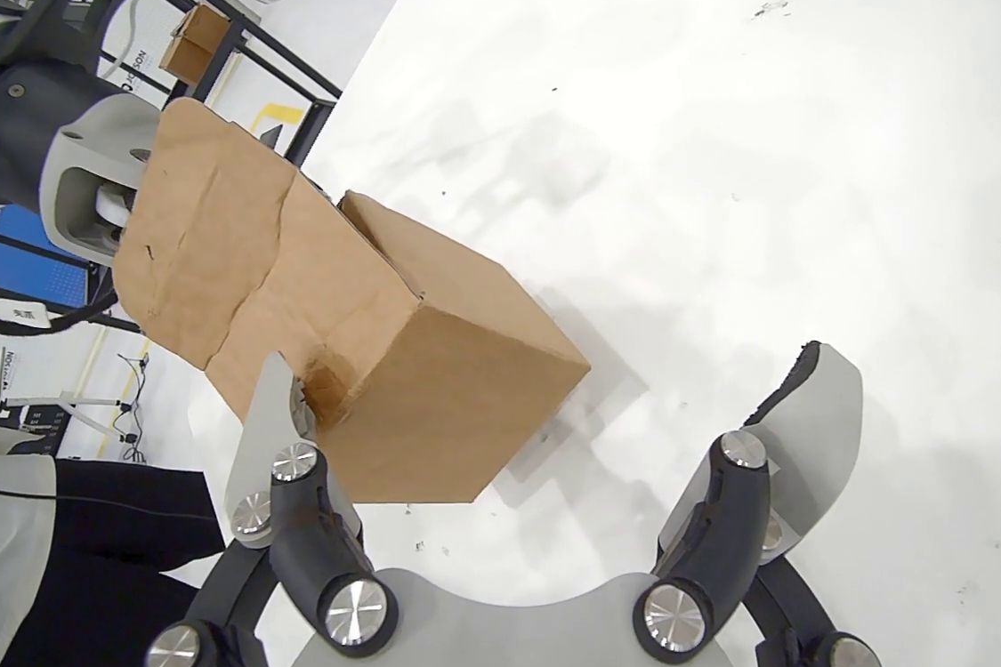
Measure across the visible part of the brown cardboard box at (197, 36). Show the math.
Physical size ≈ 16.7 cm
Edge pixels: (176, 76), (211, 10)
Size in pixels = sqrt((211 - 176)^2 + (76 - 10)^2) = 75 px
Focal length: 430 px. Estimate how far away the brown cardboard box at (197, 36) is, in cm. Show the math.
Depth = focal length * physical size / size in pixels = 430 * 16.7 / 75 = 95.7 cm
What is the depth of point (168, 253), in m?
0.134
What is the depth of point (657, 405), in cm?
17.0
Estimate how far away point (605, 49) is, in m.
0.241
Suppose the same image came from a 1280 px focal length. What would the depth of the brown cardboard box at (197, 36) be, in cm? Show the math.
Depth = focal length * physical size / size in pixels = 1280 * 16.7 / 75 = 285.0 cm
